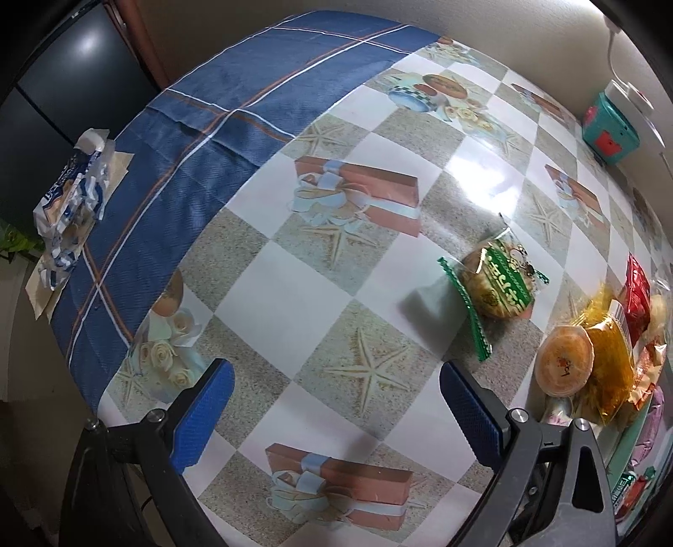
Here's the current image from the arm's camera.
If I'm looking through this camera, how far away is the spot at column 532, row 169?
The spot at column 532, row 169 sits about 175 millimetres away.
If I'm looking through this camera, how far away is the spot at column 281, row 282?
The spot at column 281, row 282 sits about 159 millimetres away.
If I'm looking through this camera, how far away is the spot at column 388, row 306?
The spot at column 388, row 306 sits about 154 millimetres away.
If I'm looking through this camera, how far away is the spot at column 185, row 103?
The spot at column 185, row 103 sits about 216 millimetres away.
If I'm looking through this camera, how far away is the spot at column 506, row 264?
The spot at column 506, row 264 sits about 135 millimetres away.
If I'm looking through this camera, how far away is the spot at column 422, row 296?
The spot at column 422, row 296 sits about 154 millimetres away.
